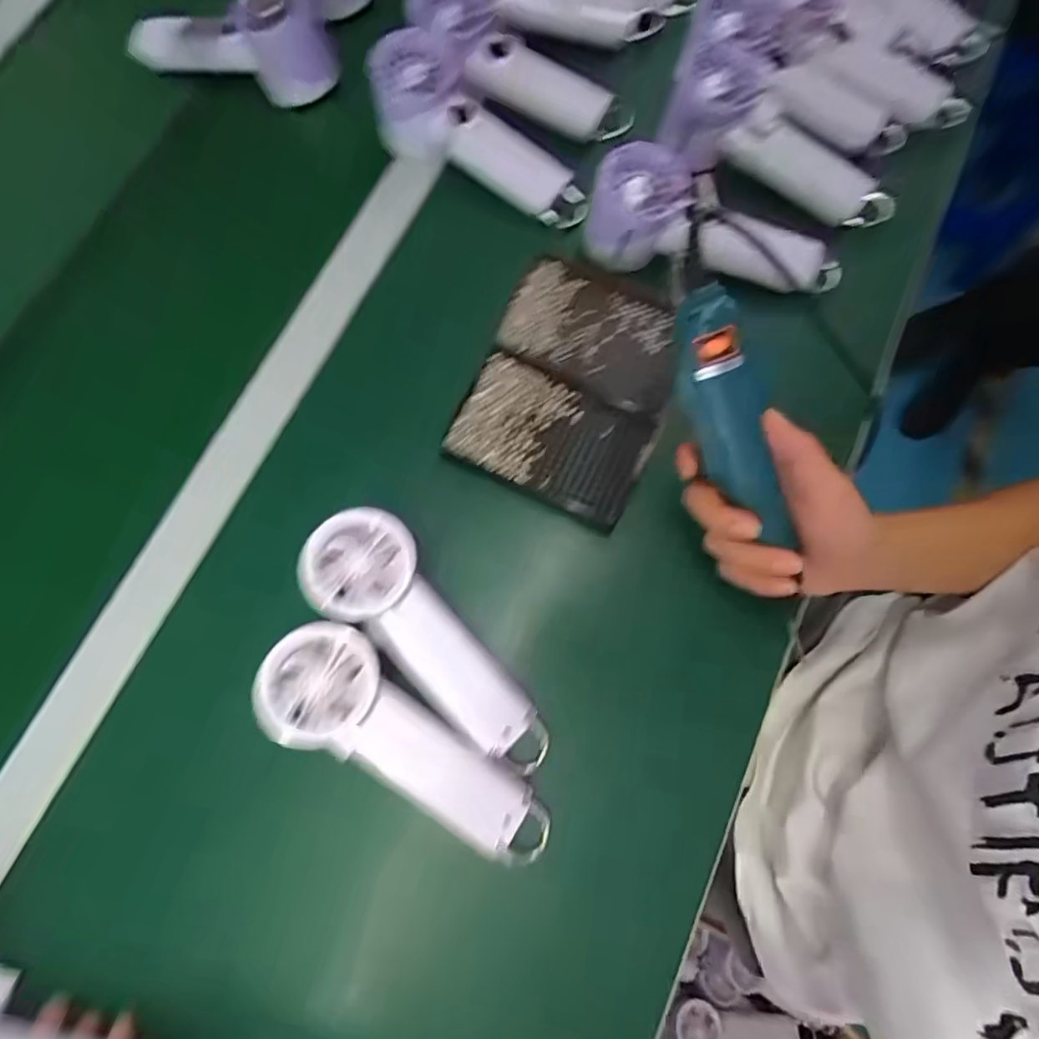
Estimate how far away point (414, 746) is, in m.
0.319
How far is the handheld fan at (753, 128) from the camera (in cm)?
44.6
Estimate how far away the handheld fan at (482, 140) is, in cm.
46.7
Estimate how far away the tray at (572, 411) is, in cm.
41.9
